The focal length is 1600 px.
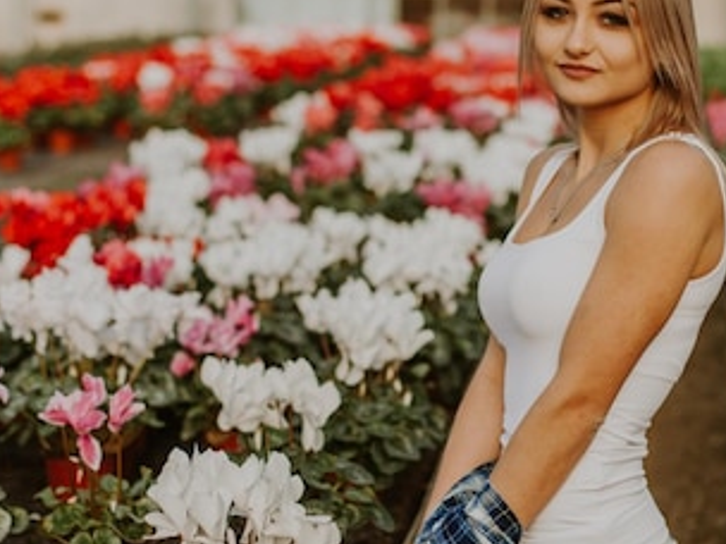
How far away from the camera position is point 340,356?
12.2 ft

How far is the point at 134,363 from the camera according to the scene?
134 inches

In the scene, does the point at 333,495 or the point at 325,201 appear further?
the point at 325,201

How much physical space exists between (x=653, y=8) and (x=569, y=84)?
0.14 metres

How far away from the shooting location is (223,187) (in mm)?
5340

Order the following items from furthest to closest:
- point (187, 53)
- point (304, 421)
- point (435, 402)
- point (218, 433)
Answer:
1. point (187, 53)
2. point (435, 402)
3. point (218, 433)
4. point (304, 421)

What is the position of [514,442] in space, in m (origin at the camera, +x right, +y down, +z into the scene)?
(0.18, 0.20, 1.90)

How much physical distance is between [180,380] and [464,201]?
1.81m

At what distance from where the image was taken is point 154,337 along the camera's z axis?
336 centimetres

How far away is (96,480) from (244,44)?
8.69m

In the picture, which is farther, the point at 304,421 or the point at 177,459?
the point at 304,421

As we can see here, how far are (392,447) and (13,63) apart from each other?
1058 centimetres

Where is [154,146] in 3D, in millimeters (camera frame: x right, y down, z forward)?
(-758, -455, 5915)

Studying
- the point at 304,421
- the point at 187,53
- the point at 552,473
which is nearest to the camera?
the point at 552,473

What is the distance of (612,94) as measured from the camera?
2.00 meters

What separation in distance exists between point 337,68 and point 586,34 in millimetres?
9769

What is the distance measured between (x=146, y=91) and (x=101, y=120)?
15.6 inches

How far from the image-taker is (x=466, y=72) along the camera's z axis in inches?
401

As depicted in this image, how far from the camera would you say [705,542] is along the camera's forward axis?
561 cm

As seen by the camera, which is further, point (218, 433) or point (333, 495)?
point (218, 433)

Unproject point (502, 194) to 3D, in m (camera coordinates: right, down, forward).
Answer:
(0.50, -0.28, 5.68)

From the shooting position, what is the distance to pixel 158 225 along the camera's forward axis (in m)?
4.63

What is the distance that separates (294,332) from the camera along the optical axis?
12.4 feet
